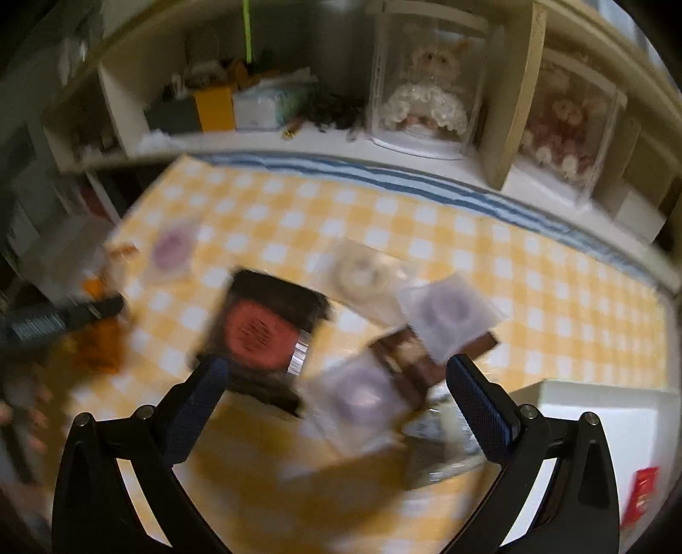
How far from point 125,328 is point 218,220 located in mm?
136

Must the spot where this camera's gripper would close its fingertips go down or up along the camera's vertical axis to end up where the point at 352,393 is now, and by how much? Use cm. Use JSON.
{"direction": "down", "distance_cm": 3.4}

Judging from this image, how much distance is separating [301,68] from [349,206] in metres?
0.417

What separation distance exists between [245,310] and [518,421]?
0.171 m

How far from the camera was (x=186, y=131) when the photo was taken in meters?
0.401

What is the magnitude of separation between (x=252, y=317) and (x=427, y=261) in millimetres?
142

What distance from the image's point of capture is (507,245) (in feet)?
0.680

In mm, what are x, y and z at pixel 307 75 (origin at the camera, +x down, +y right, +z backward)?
(-393, -53, -390)

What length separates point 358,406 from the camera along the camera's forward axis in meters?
0.149

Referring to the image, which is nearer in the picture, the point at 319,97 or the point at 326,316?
the point at 326,316

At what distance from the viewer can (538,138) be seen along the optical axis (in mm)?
255

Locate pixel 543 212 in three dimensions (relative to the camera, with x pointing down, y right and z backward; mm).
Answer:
(-83, 256, -240)

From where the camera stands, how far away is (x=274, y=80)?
0.329 meters

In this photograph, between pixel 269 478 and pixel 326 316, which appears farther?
pixel 326 316

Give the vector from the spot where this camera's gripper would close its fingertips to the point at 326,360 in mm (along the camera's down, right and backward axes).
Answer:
(16, -7, -37)

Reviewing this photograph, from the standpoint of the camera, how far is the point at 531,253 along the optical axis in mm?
202

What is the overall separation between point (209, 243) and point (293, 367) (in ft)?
0.450

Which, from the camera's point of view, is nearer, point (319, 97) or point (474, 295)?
point (474, 295)

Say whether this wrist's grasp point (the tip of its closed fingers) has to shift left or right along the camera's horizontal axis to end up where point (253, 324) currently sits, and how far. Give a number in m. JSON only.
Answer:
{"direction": "left", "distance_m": 0.057}

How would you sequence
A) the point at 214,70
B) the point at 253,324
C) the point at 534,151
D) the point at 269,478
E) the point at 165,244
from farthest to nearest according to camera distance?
1. the point at 214,70
2. the point at 534,151
3. the point at 165,244
4. the point at 253,324
5. the point at 269,478

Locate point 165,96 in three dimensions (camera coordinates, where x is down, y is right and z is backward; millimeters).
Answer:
(-398, -368, -376)

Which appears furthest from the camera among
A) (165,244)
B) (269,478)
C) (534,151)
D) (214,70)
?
(214,70)

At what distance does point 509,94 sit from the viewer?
182mm

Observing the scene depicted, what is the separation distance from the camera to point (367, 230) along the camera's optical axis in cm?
22.3

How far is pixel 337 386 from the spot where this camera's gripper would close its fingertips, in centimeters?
4.0

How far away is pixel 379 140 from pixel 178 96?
402 mm

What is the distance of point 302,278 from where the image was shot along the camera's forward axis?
0.199 m
